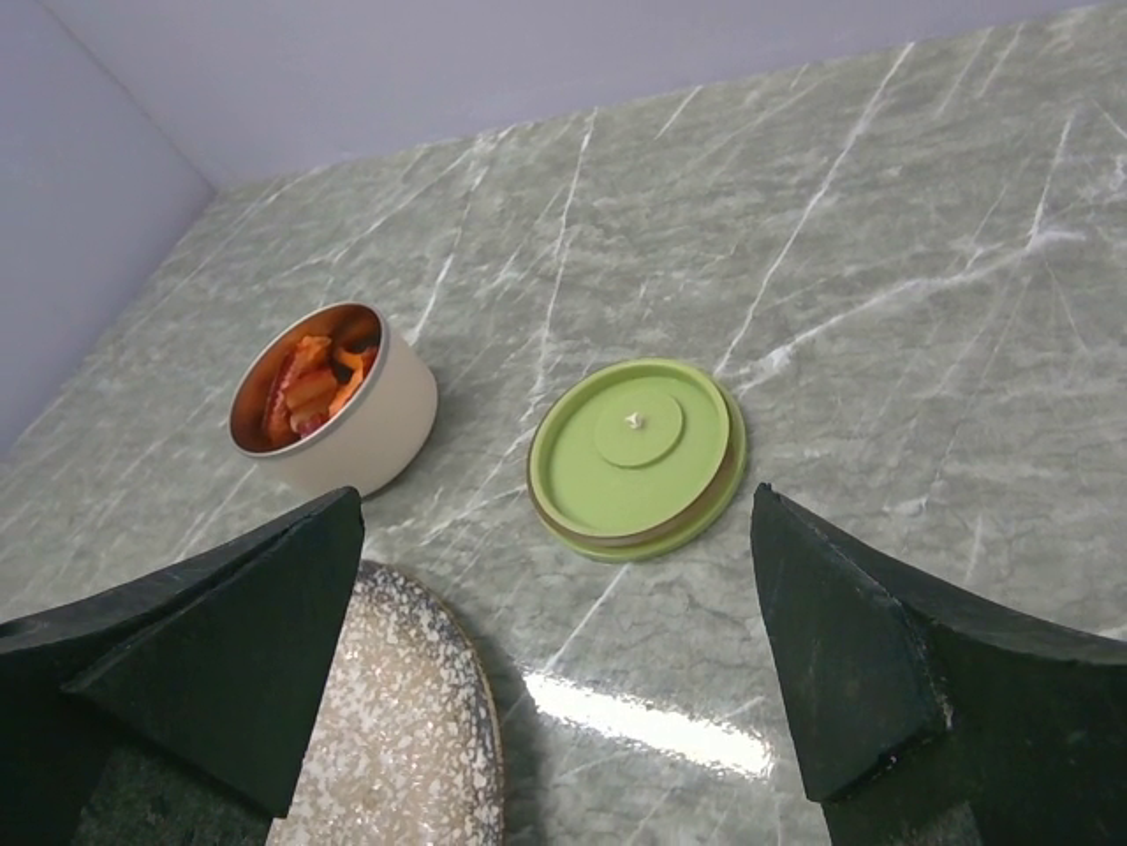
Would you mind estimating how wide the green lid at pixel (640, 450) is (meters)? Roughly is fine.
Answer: 0.11 m
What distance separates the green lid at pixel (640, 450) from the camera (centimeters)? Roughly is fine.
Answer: 34 cm
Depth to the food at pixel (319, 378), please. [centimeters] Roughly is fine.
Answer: 44 cm
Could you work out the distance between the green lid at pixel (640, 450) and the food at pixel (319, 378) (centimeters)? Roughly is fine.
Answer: 22 cm
